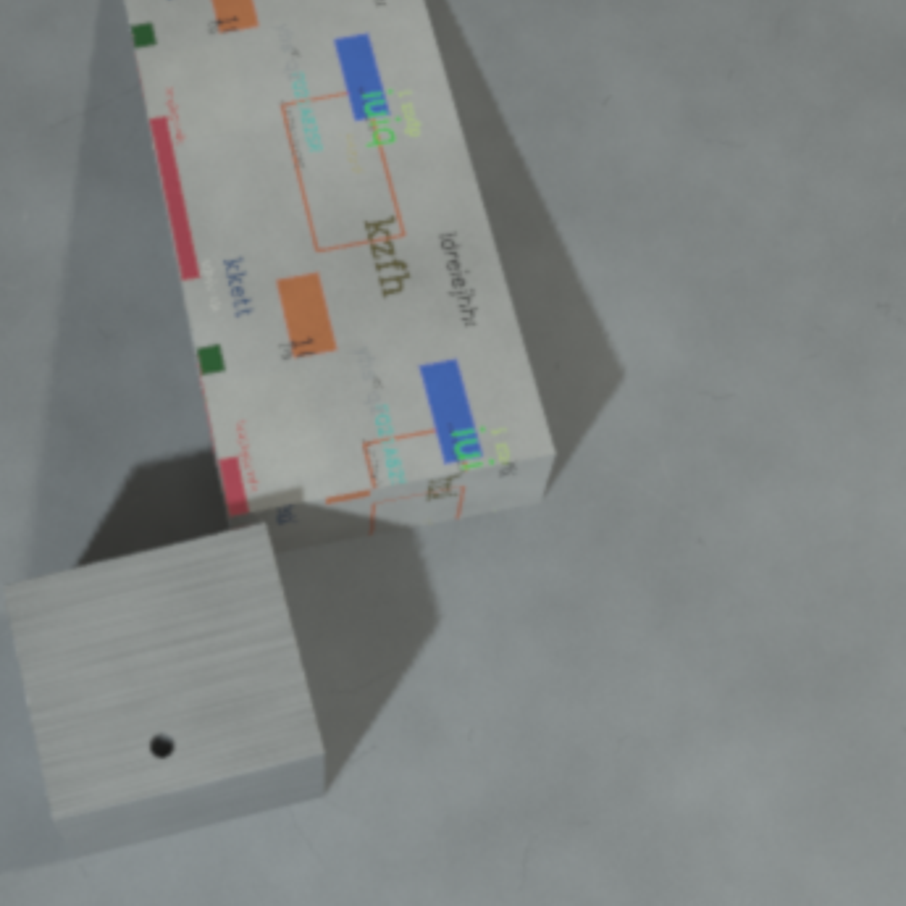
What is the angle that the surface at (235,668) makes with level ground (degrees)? ~0 degrees
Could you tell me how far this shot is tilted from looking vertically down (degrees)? ~20 degrees
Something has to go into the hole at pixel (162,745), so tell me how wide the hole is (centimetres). ~0.6 cm
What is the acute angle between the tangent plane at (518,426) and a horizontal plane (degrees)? ~11 degrees
